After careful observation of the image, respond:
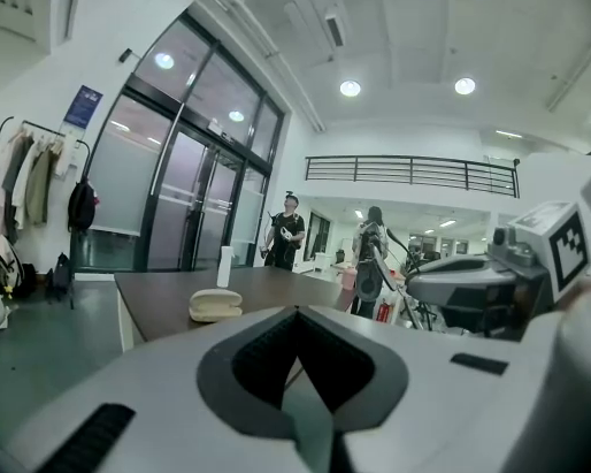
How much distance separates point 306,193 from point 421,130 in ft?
12.105

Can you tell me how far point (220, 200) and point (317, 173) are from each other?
113.17 inches

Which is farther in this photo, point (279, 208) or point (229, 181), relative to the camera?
point (279, 208)

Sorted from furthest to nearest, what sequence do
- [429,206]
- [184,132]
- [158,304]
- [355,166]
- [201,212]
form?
[355,166] → [429,206] → [201,212] → [184,132] → [158,304]

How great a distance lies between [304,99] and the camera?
3.737m

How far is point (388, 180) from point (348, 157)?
1.214 meters

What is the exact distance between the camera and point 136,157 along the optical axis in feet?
5.567

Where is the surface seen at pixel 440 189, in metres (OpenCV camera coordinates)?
(3.486, -1.057, 3.368)

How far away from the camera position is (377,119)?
4092 millimetres

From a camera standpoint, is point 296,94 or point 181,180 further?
point 296,94

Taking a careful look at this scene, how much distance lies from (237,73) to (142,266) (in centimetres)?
401.2

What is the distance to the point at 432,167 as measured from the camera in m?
3.475

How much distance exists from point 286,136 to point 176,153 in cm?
267.7

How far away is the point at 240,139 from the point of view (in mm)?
3185

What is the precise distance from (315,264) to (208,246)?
13.212ft

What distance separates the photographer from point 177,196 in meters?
2.375

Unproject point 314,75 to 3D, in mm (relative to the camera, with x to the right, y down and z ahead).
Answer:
(508, -4126, 3406)

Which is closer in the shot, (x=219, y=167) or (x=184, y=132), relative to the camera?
(x=184, y=132)

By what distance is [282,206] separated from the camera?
423.1cm

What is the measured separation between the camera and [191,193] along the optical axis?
257.2cm

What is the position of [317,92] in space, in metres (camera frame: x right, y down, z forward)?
(0.641, -3.975, 3.896)

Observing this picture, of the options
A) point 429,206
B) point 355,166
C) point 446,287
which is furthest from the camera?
point 355,166

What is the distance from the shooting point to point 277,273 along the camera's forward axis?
4.424 ft
